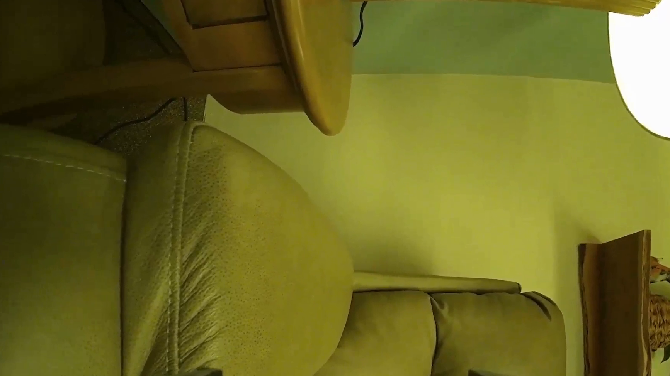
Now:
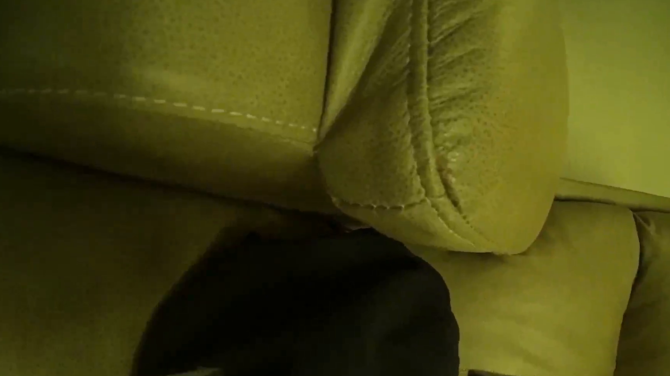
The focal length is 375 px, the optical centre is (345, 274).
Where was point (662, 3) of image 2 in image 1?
[482, 88]
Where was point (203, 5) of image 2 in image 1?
[31, 371]
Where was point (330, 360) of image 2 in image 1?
out of view
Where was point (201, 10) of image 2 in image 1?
[30, 374]
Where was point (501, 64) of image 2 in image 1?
[222, 365]
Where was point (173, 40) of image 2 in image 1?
out of view
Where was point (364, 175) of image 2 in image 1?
out of view
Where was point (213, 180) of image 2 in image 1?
out of view
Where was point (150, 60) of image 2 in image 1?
out of view
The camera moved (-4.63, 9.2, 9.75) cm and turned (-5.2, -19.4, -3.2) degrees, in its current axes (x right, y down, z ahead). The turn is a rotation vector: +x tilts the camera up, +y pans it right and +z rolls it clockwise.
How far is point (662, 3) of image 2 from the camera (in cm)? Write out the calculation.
Same point in image 1: (482, 88)
Lens distortion: too large to triangulate
Estimated depth ≈ 83.3 cm
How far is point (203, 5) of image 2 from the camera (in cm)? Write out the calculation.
Same point in image 1: (31, 371)
Lens distortion: too large to triangulate
Estimated depth ≈ 8.9 cm
